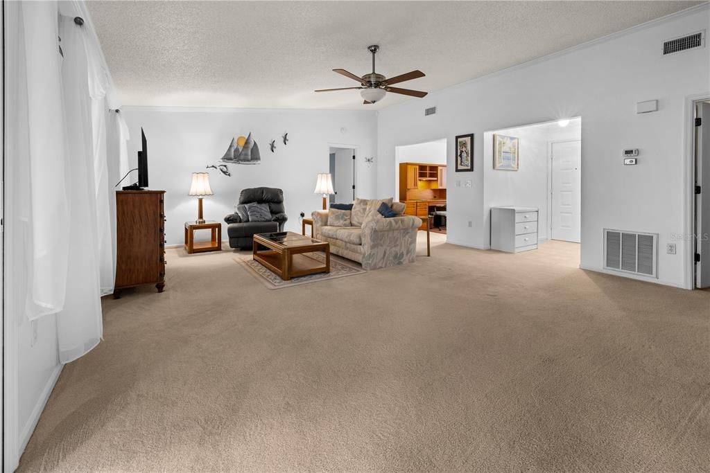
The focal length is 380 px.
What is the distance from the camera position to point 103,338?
2582 mm

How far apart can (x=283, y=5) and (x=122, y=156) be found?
3204 millimetres

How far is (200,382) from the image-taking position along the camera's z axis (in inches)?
78.6

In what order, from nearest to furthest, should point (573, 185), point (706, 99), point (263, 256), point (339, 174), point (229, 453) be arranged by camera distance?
1. point (229, 453)
2. point (706, 99)
3. point (263, 256)
4. point (573, 185)
5. point (339, 174)

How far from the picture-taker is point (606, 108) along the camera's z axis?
4332 mm

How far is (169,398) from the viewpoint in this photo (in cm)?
185

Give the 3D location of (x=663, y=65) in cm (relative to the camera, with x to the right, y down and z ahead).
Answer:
(316, -176, 385)

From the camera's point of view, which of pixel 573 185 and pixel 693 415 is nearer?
pixel 693 415

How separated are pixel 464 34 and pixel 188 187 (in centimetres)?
542

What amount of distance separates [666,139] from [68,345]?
5.37 metres

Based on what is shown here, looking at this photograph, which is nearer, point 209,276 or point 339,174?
point 209,276

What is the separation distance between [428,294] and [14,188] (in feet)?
10.1

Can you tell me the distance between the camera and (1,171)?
132cm

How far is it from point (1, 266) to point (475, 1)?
3760mm

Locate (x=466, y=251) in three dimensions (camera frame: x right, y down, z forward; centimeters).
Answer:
(180, 23, 605)

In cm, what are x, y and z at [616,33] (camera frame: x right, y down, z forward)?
(288, -224, 414)

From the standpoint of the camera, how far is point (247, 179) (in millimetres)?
7449

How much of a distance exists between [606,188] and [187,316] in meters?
4.67

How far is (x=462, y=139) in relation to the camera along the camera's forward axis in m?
6.30

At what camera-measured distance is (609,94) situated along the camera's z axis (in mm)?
4305

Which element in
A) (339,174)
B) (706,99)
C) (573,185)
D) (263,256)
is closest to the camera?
(706,99)

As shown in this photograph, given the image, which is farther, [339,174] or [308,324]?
[339,174]

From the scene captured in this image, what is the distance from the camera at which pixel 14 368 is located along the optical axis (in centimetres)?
138
